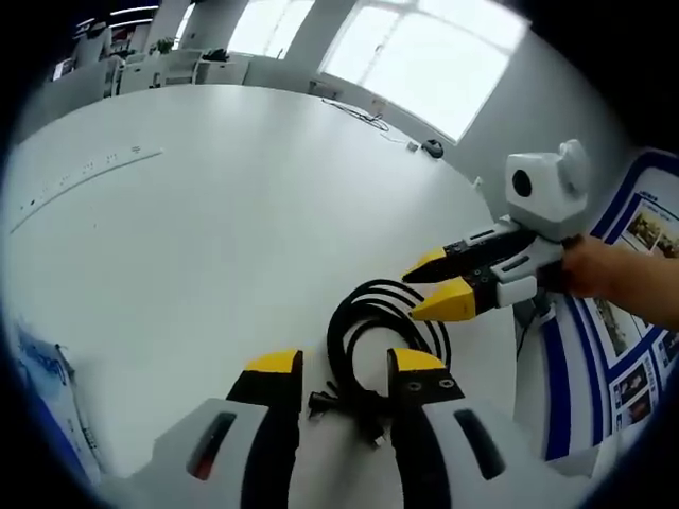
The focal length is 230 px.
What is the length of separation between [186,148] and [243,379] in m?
0.313

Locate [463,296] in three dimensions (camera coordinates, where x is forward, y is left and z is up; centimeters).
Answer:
(13.4, -7.9, -3.0)

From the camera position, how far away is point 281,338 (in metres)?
0.139

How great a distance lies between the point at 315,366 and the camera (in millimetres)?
135

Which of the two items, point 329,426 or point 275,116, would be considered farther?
point 275,116

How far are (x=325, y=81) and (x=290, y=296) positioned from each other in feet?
8.529

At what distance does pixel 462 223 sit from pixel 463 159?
1585 millimetres

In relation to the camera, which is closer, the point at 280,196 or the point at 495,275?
the point at 495,275

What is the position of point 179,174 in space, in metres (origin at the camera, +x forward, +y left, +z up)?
(0.195, 0.193, 0.091)

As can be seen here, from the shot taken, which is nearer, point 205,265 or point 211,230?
point 205,265

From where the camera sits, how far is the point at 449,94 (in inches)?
58.57

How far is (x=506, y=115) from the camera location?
1.277 metres

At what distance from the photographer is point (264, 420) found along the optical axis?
0.054 meters

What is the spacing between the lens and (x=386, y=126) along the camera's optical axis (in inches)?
48.46

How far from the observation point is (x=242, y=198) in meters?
0.216

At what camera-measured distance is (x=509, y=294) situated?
0.403 feet

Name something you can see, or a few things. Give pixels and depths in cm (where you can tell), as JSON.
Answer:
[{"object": "black coiled cable", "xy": [343, 325]}, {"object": "white table", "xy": [211, 202], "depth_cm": 19.2}, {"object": "packet", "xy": [37, 365]}, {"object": "blue-and-white poster board", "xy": [621, 366]}]

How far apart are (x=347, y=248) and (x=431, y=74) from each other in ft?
7.211
